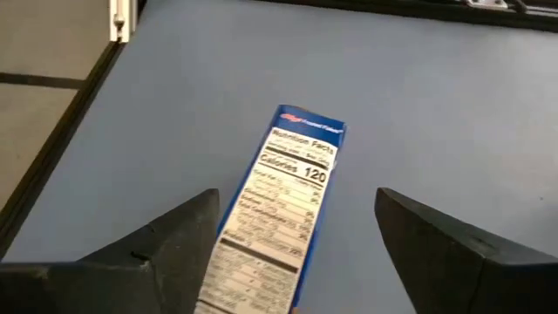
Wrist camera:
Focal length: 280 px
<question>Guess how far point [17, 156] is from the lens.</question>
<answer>20.2 cm</answer>
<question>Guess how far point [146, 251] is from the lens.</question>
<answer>6.2 cm</answer>
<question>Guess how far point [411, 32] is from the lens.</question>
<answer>33.6 cm</answer>
